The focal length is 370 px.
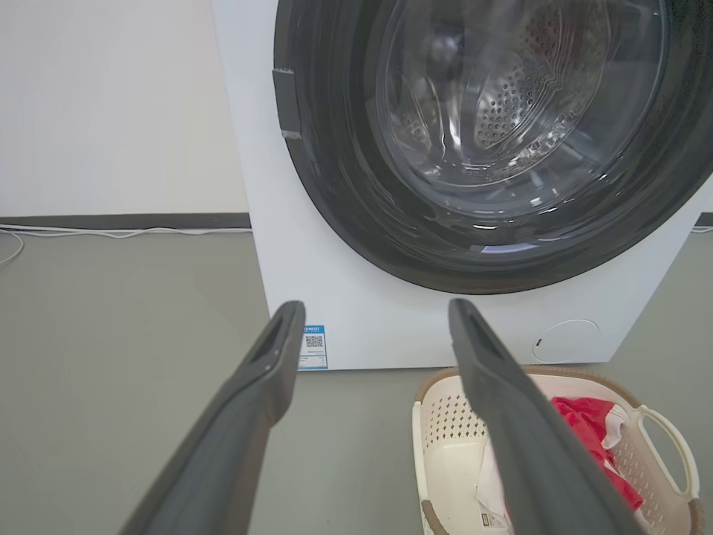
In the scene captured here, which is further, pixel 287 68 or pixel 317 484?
pixel 317 484

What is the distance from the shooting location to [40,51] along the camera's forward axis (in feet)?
2.448

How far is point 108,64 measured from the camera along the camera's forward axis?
2.514 feet

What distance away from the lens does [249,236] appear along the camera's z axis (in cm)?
104.6

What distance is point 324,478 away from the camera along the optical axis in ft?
1.759

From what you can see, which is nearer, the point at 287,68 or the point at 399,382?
the point at 287,68

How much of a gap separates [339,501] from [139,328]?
1.782ft

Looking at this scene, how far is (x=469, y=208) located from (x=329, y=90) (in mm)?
223

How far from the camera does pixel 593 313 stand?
1.864 ft

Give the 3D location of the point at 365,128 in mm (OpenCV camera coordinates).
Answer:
(10, -150, 389)

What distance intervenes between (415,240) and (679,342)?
26.26 inches

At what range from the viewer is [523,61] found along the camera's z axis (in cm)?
37.8

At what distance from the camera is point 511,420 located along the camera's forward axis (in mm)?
67

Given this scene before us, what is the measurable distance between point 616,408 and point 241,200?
36.58 inches

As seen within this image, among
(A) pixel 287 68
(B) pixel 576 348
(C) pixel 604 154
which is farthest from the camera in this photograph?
(B) pixel 576 348

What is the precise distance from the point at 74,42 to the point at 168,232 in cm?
48.8

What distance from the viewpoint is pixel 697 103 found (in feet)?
1.113

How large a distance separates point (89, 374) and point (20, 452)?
5.84 inches

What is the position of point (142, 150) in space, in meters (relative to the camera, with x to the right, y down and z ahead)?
(-0.516, -0.284, 0.899)

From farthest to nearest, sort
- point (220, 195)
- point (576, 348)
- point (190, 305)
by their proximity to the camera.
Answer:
1. point (220, 195)
2. point (190, 305)
3. point (576, 348)

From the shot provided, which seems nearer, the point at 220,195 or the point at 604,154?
the point at 604,154

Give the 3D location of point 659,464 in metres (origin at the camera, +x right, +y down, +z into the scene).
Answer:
(0.354, 0.232, 0.395)

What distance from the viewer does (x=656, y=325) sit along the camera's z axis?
0.733m
